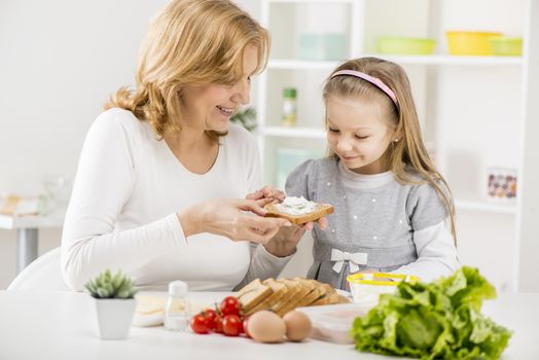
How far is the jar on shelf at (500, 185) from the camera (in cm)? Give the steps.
Edges: (502, 167), (502, 199)
Actual size ≈ 9.5 cm
Size in the image = 199 - 167 = 32 px
Focal length ≈ 1290 px
Depth = focal length × actual size / size in the image = 1290 × 9.5 / 32 = 383.0 cm
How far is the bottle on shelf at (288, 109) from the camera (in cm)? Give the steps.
Edges: (290, 87), (288, 126)
Actual size ≈ 13.3 cm
Size in the image = √((290 - 288)² + (126 - 87)²) = 39 px
Depth = focal length × actual size / size in the image = 1290 × 13.3 / 39 = 439.9 cm
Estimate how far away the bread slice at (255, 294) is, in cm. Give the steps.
Edges: (241, 311), (270, 287)
Actual size ≈ 6.0 cm
Size in the image = √((270 - 241)² + (311 - 287)²) = 38 px
Depth = focal length × actual size / size in the image = 1290 × 6.0 / 38 = 203.7 cm
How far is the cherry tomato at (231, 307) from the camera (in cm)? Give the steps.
Edges: (219, 306), (240, 306)
Actual size ≈ 3.2 cm
Size in the image = 240 - 219 = 21 px
Depth = focal length × actual size / size in the image = 1290 × 3.2 / 21 = 196.6 cm
